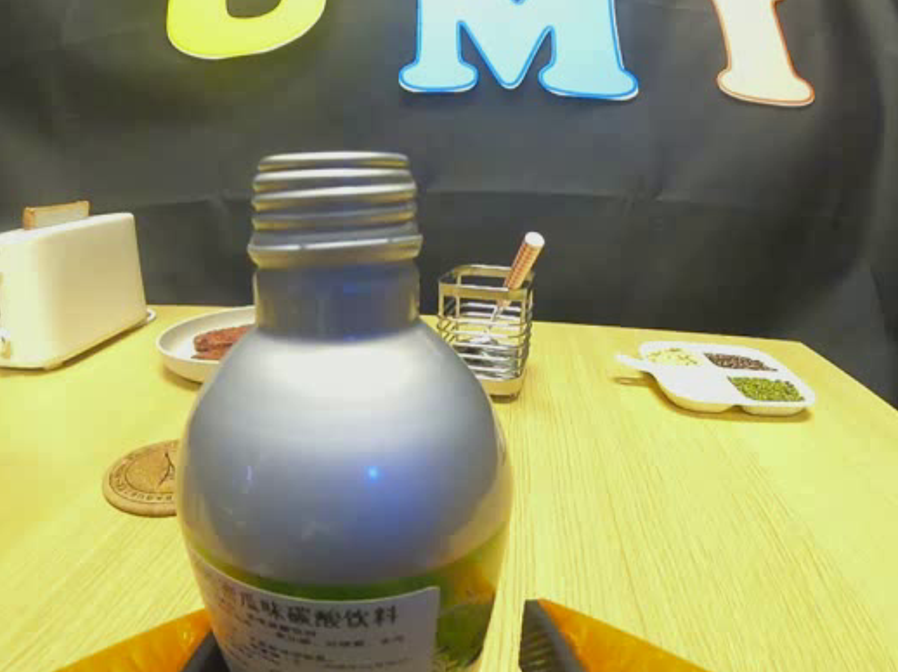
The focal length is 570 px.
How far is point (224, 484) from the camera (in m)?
0.08
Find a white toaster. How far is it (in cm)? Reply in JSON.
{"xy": [54, 288], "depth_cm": 54.2}
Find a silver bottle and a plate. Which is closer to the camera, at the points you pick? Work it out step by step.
Silver bottle: pixel (344, 473), depth ≈ 7.9 cm
Plate: pixel (208, 343), depth ≈ 55.4 cm
Compare the depths: 7.9 < 55.4
Closer to the camera: silver bottle
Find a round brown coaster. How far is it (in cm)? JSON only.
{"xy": [144, 478], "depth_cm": 30.5}
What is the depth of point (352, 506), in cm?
7.9
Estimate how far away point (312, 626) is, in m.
0.09
